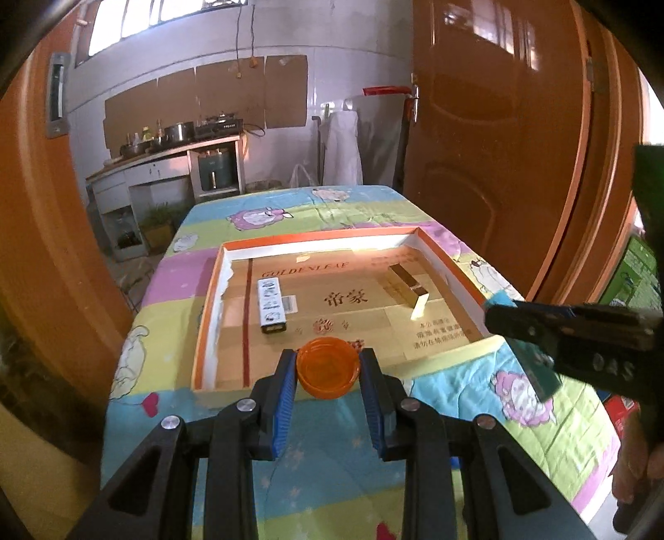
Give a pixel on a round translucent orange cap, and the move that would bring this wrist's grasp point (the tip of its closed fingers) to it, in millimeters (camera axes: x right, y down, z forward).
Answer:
[327,367], offset (-1, 0, -17)

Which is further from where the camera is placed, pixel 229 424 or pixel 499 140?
pixel 499 140

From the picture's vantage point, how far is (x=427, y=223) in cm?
48.2

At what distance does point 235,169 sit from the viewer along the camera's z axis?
59.29 inches

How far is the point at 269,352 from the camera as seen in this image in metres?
0.230

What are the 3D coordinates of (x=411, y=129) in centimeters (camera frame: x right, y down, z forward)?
(37.4, -73.7, 95.7)

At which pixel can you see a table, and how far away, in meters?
[290, 207], 0.517 meters

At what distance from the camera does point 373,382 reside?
9.4 centimetres

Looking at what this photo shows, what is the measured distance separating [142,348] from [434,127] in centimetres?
108.9

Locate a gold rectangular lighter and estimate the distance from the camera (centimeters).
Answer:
(409, 286), 27.9 centimeters

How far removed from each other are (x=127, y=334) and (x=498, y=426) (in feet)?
1.134

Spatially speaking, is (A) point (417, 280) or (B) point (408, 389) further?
(A) point (417, 280)

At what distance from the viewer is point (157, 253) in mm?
1592

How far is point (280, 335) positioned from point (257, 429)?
0.178m

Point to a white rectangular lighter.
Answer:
[272,305]

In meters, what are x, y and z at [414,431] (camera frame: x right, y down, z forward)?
(0.026, 0.043, 0.065)

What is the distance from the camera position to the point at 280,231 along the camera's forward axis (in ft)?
1.405

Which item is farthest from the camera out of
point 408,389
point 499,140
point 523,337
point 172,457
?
point 499,140

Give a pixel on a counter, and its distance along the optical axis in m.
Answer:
(165, 155), 1.207 m

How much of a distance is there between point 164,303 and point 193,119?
2.003 metres

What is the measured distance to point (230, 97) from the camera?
1448 millimetres

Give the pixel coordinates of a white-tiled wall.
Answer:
(353, 50)

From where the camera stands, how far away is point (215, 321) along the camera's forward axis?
24.9cm
